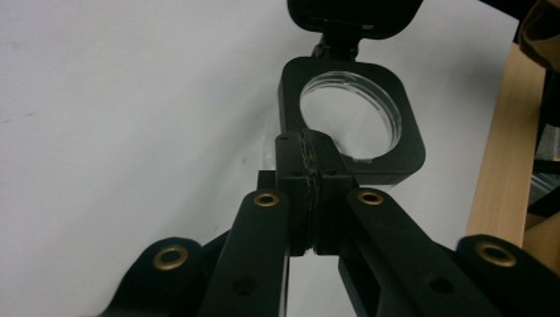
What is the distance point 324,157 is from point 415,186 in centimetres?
17.5

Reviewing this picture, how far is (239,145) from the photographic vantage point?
22.3 centimetres

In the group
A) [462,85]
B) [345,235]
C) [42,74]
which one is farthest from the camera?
[462,85]

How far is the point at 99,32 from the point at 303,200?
26.1cm

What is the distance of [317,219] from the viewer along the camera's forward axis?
0.283 feet

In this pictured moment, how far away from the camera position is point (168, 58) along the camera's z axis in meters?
0.249

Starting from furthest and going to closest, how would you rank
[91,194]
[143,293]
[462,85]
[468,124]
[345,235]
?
[462,85] → [468,124] → [91,194] → [345,235] → [143,293]

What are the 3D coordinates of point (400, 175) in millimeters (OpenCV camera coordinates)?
(59, 8, 140)

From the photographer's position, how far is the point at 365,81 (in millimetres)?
167

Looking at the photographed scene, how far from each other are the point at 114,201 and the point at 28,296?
63 mm

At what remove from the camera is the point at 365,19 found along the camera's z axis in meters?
0.161

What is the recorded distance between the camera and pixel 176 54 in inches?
9.96

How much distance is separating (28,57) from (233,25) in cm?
17.1

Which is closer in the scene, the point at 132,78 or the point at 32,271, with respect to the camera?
the point at 32,271

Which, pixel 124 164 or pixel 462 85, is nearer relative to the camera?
pixel 124 164

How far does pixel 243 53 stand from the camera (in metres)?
0.270

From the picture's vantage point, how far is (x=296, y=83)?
6.08 inches

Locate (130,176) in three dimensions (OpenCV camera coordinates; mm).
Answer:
(-102, 12, 195)

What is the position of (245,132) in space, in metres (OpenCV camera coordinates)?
(-0.028, -0.021, 0.230)

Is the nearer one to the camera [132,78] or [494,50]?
[132,78]

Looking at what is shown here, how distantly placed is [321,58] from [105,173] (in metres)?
0.160

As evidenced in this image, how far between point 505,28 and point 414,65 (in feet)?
0.652

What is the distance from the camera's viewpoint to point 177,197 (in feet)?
0.640
